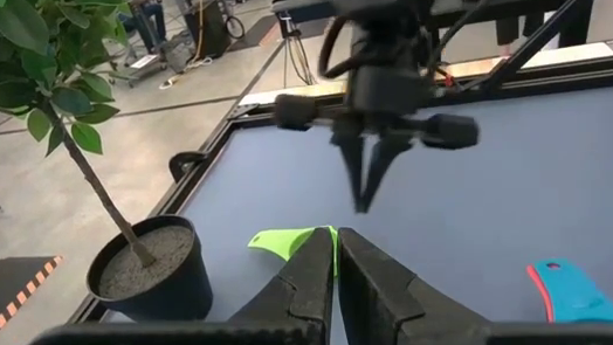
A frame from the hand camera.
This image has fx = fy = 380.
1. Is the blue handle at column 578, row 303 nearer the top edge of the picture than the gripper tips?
No.
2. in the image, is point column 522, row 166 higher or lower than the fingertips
Higher.
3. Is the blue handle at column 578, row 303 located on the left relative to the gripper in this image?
No.
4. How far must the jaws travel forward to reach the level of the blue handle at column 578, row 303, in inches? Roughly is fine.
5 in.
